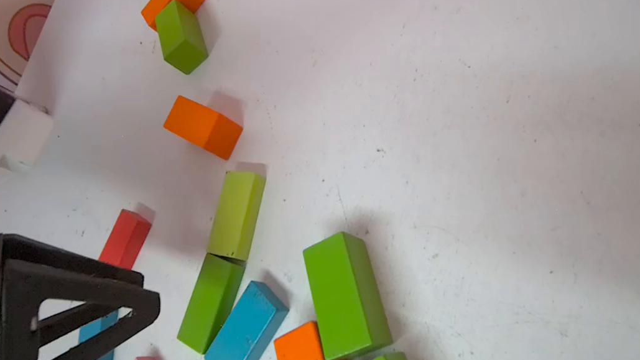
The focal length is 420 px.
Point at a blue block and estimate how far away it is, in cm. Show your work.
Pixel: (254, 321)
Endpoints: (224, 323), (265, 349)
Size in pixels = sqrt((265 - 224)**2 + (349 - 323)**2) = 49 px
Real size ~ 3.3 cm
Depth = focal length * real size / size in pixels = 420 * 3.3 / 49 = 28.3 cm
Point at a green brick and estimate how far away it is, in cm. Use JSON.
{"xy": [221, 274], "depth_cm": 29.9}
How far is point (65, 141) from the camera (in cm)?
49.6
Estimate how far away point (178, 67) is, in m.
0.40
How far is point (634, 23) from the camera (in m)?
0.23
